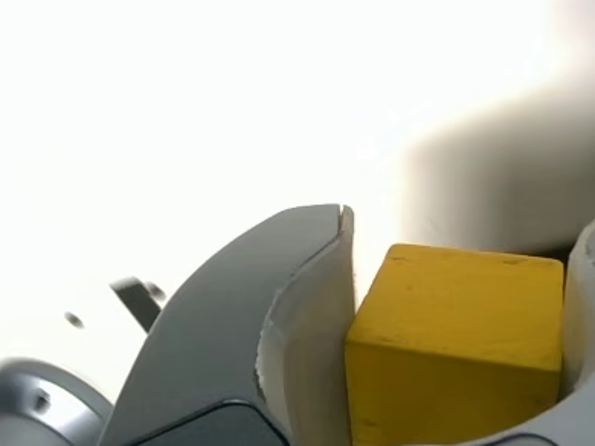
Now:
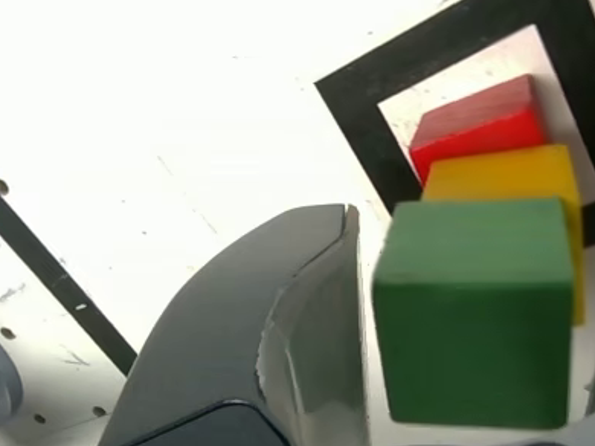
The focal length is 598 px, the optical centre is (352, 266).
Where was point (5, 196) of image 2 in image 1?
[157, 299]
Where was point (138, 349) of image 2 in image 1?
hidden
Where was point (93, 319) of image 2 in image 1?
hidden
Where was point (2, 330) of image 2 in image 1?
hidden
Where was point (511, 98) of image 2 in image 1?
out of view
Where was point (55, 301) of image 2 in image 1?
hidden
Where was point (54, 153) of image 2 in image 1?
hidden
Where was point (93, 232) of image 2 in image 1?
hidden
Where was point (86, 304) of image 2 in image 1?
hidden
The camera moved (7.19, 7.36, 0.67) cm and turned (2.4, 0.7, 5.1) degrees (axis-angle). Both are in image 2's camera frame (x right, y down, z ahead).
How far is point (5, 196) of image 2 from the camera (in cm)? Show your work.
In image 1: (157, 299)
Lens distortion: small
Corrected for the turn = (157, 299) rotated by (-2.4, -0.7, -5.1) degrees = (153, 342)
Disparity in x = 153 - 5 = 148 px
Pixels from centre = 153 - 352 = -199 px
Depth = (focal length * move right - pixels from centre * move ahead) / disparity = (598 * 7.19 - (-199) * 0.67) / 148 = (4299.62 - (-133.33)) / 148 = 4432.95 / 148 = 30.0 cm
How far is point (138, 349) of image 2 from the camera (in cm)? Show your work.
In image 1: hidden, so can't triangulate
Estimated depth ≈ 32.5 cm
